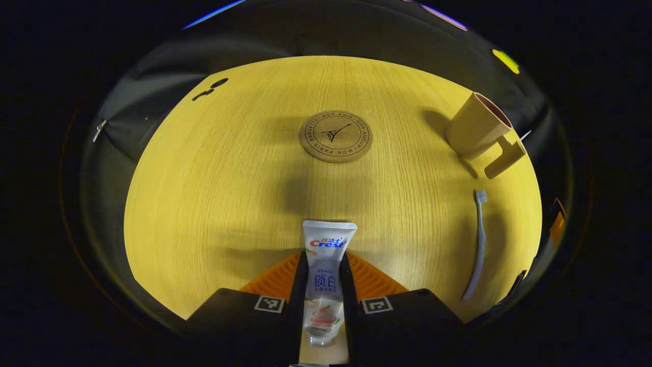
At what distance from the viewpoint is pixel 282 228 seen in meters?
0.14

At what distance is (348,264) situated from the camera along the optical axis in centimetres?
11.6

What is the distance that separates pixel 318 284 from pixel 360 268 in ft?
0.12

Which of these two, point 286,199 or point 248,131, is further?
point 248,131

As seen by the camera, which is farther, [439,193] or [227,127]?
[227,127]

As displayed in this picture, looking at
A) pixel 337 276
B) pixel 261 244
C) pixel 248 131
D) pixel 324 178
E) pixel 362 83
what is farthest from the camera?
pixel 362 83

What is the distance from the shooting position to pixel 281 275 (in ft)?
0.32

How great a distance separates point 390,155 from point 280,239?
15.3 cm

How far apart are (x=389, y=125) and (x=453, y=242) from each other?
0.18 metres

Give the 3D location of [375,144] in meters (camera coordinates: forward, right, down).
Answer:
(0.179, 0.058, -0.057)

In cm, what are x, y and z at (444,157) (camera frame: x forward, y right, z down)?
(17.1, 15.8, -4.6)

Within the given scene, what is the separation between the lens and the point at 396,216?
0.477 ft

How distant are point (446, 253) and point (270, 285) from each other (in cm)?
17.2

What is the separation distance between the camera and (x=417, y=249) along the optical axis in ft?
0.43

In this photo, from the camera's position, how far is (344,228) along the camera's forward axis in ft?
0.44

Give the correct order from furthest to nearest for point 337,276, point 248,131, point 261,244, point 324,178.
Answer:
point 248,131 > point 324,178 > point 261,244 > point 337,276

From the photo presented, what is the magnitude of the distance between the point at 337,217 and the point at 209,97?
0.38 metres

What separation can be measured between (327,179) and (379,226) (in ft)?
0.24

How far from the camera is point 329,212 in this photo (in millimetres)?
148

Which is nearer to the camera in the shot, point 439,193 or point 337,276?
point 337,276

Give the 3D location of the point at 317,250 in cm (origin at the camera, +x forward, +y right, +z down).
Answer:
(12.7, -0.7, 6.0)

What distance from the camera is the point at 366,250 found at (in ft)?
0.44

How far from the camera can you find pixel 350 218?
14.6cm
